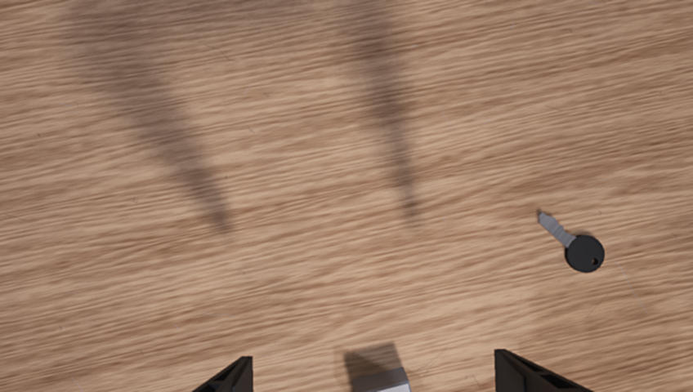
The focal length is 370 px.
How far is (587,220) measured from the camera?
0.212 m

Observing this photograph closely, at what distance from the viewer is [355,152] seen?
210 millimetres

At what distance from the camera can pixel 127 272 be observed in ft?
0.669

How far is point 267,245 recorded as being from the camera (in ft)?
0.678

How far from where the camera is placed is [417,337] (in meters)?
0.207

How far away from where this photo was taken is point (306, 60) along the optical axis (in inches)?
8.31

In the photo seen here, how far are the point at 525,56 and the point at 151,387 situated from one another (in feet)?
0.921

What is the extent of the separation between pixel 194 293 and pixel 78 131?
0.111m

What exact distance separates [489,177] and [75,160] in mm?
233

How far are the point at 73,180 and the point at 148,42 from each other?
0.088m

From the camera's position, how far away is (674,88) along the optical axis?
0.217 meters

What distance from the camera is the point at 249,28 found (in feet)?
0.692

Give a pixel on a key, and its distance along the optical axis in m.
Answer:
(575,246), 0.208 m

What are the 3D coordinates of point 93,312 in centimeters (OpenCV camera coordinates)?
(-13.9, 6.4, 20.3)

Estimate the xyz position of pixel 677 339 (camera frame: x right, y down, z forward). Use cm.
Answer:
(18.9, 8.2, 21.1)
